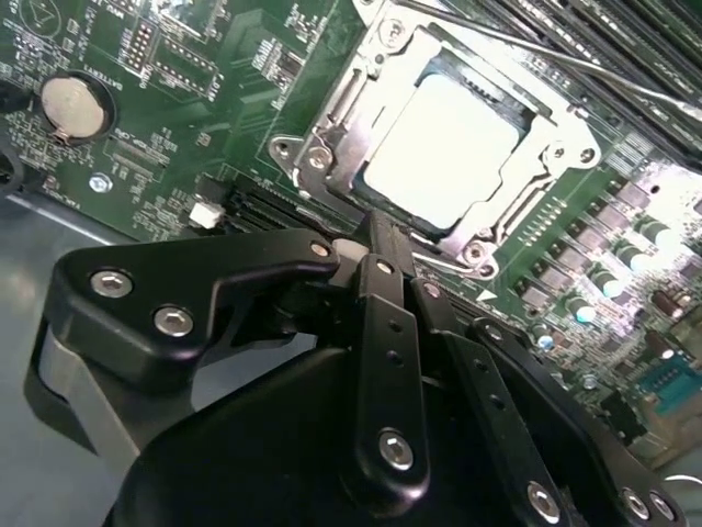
Work out how far the metal-framed socket at x=317, y=154 is from the green motherboard at x=196, y=110. Answer in centimetres.
The green motherboard at x=196, y=110 lies at a distance from the metal-framed socket at x=317, y=154 of about 4.5 centimeters.
What's farther from the viewpoint: the spot at x=405, y=443 or the metal-framed socket at x=317, y=154?
Comparing the metal-framed socket at x=317, y=154 and the spot at x=405, y=443, the more distant object is the metal-framed socket at x=317, y=154.
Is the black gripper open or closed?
The gripper looks closed, with its fingertips brought together.
What margin of depth does the spot at x=595, y=380 have over the spot at x=411, y=212? Answer in centimetres.
The spot at x=595, y=380 is more remote from the camera than the spot at x=411, y=212 by 4.8 centimeters.
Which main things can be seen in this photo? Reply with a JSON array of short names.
["green motherboard", "metal-framed CPU socket", "CPU", "coin-cell battery", "memory slots", "capacitors", "black robot gripper"]
What's the camera depth reading for the cpu at x=439, y=149? Answer in centimetres.
From the viewpoint of this photo, the cpu at x=439, y=149 is 14.9 centimeters away.
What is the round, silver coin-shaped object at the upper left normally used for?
It is a coin-cell battery, normally used to keep a computer's clock and settings powered when the machine is off.
